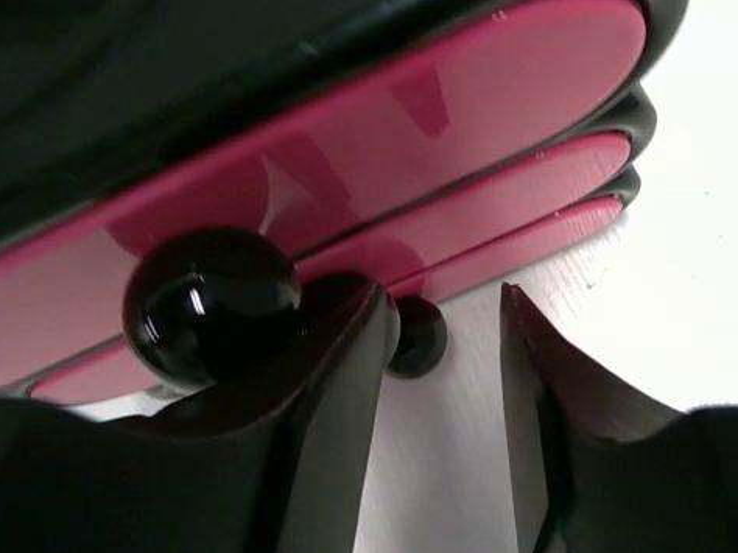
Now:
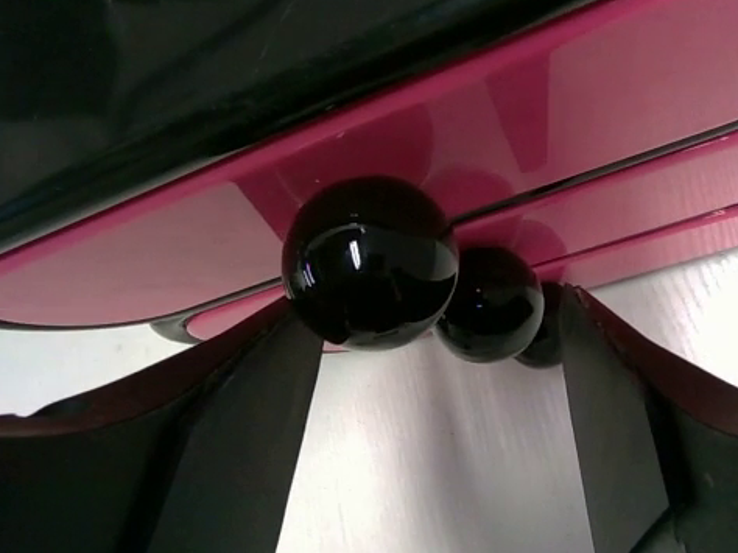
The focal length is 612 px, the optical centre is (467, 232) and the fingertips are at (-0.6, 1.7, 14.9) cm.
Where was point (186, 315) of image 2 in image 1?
[28, 382]
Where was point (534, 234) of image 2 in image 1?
[389, 253]
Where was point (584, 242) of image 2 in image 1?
[441, 253]
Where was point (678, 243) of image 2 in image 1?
[527, 244]
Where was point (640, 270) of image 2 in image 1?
[499, 271]
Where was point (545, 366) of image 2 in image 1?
[415, 377]
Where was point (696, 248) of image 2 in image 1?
[543, 246]
